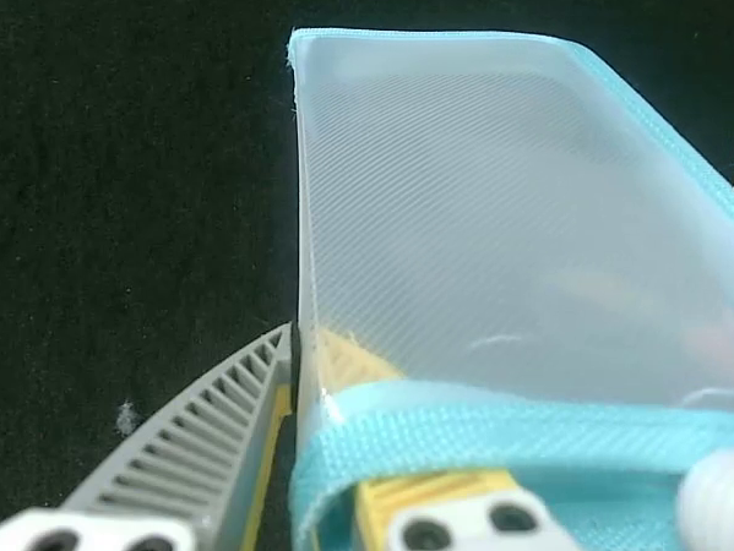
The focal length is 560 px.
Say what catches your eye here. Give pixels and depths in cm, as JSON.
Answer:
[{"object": "pouch", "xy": [493, 221], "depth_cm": 20.1}]

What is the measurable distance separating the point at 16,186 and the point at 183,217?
0.073m

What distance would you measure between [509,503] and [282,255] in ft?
0.577

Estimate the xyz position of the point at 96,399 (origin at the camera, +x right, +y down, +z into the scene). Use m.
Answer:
(-0.109, 0.050, 0.223)

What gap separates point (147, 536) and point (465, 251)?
142 millimetres

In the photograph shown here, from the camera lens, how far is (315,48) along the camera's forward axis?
9.83 inches

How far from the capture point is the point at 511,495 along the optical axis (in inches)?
2.97

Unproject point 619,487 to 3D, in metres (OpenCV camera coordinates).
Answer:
(0.044, 0.037, 0.099)

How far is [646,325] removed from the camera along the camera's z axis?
7.19 inches

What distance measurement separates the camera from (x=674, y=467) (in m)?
0.098

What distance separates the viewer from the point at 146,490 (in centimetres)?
8.2

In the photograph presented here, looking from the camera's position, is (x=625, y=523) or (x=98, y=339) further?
(x=98, y=339)

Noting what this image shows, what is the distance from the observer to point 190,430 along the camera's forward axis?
0.097m

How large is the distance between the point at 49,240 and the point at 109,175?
0.037m

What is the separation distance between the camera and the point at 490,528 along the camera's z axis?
0.234 ft

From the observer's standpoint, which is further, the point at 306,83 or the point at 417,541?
the point at 306,83

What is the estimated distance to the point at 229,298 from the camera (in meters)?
0.233

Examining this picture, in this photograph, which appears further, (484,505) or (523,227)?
(523,227)
